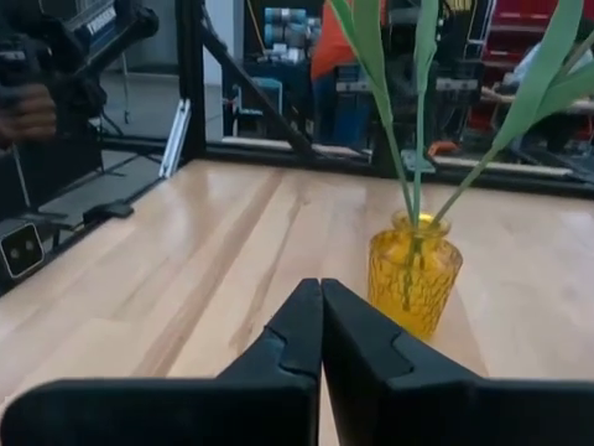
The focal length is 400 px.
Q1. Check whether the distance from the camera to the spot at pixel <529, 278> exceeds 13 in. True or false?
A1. true

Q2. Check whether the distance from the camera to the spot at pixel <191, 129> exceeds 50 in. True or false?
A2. false

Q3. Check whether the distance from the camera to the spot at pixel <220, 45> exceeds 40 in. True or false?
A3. false

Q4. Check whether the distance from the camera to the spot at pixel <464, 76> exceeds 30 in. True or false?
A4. false

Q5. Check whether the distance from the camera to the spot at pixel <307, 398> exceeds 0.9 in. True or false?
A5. true

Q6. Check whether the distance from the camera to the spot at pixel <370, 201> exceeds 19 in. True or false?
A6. true

